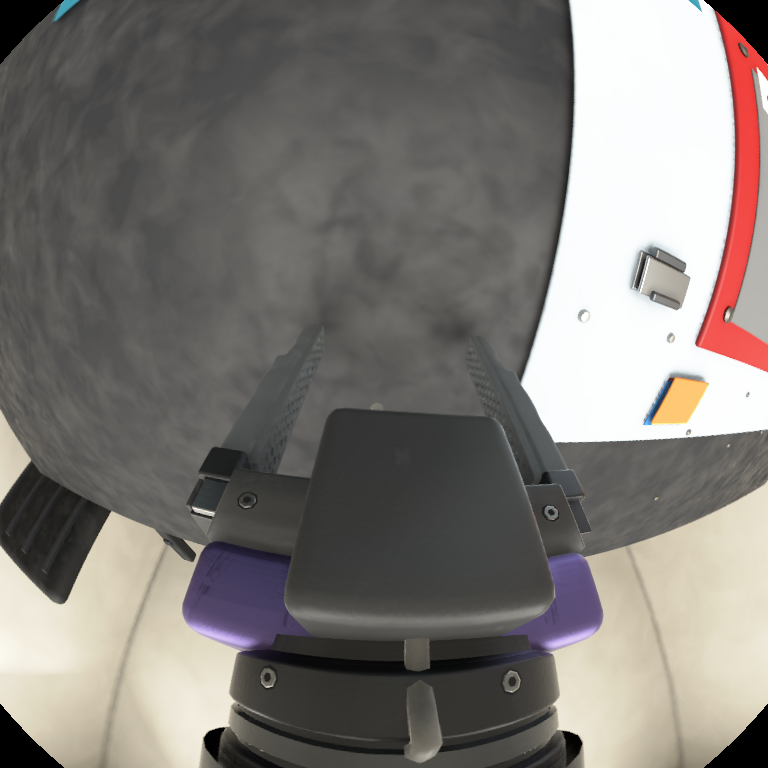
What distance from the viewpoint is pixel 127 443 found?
25.7 centimetres

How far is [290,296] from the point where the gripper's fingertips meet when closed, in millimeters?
69

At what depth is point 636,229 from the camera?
123mm

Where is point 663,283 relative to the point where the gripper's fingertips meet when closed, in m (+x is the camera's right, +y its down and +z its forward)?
(0.176, -0.043, -0.038)

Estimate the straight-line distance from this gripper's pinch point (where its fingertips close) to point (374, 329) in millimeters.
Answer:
20

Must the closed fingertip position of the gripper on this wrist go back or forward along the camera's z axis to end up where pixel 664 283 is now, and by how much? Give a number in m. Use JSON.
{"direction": "back", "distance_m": 0.038}

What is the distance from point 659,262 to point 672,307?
0.034 meters

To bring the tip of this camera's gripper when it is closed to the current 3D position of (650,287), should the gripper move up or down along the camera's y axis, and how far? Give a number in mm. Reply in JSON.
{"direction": "up", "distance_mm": 39}

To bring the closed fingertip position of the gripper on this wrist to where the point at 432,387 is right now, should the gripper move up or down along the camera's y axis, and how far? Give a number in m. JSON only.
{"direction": "down", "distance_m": 0.025}

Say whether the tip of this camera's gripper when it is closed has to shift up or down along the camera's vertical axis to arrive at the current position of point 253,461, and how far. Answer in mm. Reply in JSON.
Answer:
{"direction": "down", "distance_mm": 45}

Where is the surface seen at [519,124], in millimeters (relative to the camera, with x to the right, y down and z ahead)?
(72, -138, 106)

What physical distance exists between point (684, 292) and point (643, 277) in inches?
1.96

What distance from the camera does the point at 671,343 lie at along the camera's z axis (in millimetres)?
162

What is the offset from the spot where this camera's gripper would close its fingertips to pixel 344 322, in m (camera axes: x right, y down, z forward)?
(-0.031, -0.014, 0.010)

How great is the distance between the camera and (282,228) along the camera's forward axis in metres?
0.145

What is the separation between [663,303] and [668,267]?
0.97 inches

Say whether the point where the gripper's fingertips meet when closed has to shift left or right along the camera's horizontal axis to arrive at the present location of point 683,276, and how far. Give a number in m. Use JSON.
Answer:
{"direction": "right", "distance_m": 0.198}

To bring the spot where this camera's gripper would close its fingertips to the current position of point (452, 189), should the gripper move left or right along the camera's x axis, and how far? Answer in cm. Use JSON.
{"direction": "right", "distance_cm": 2.9}

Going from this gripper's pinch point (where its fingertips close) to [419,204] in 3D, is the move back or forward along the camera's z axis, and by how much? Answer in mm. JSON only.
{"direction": "back", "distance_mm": 30}

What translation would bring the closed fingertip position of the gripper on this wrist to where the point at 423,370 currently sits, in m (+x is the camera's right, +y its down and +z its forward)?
(0.019, 0.014, 0.027)
